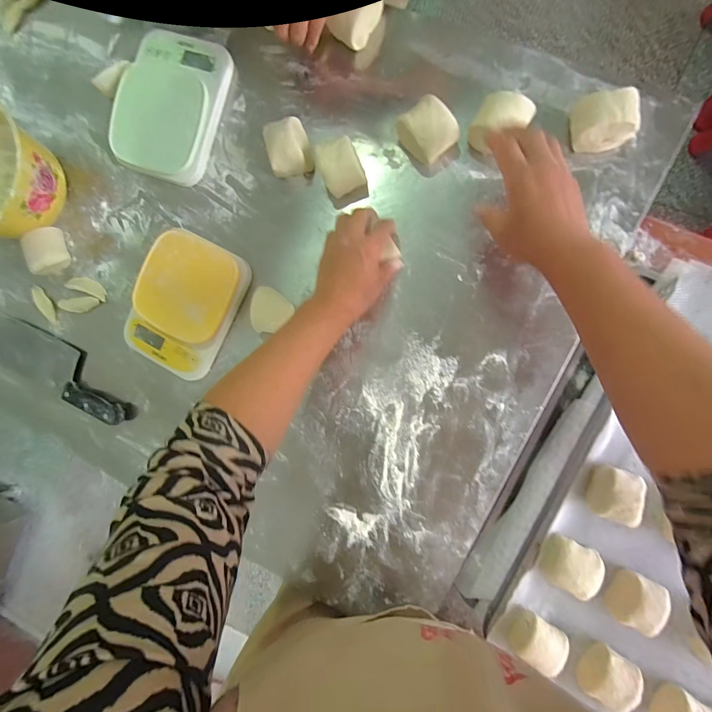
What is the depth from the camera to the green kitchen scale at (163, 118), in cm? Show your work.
Edges: (189, 36), (148, 175)
Physical size parallel to the image plane ≈ 20.9 cm
Size in pixels = √((189 − 148)² + (175 − 36)²) = 145 px
Focal length ≈ 340 px
Depth = focal length × physical size / size in pixels = 340 × 20.9 / 145 = 49.0 cm
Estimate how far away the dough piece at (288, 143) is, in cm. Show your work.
Edges: (282, 119), (299, 176)
Physical size parallel to the image plane ≈ 8.2 cm
Size in pixels = √((299 − 282)² + (176 − 119)²) = 59 px
Depth = focal length × physical size / size in pixels = 340 × 8.2 / 59 = 47.3 cm
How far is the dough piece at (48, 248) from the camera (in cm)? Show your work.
Edges: (40, 227), (55, 274)
Physical size parallel to the image plane ≈ 7.7 cm
Size in pixels = √((55 − 40)² + (274 − 227)²) = 49 px
Depth = focal length × physical size / size in pixels = 340 × 7.7 / 49 = 53.4 cm
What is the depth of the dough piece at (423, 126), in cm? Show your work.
Edges: (404, 150), (450, 111)
Physical size parallel to the image plane ≈ 7.7 cm
Size in pixels = √((450 − 404)² + (150 − 111)²) = 60 px
Depth = focal length × physical size / size in pixels = 340 × 7.7 / 60 = 43.6 cm
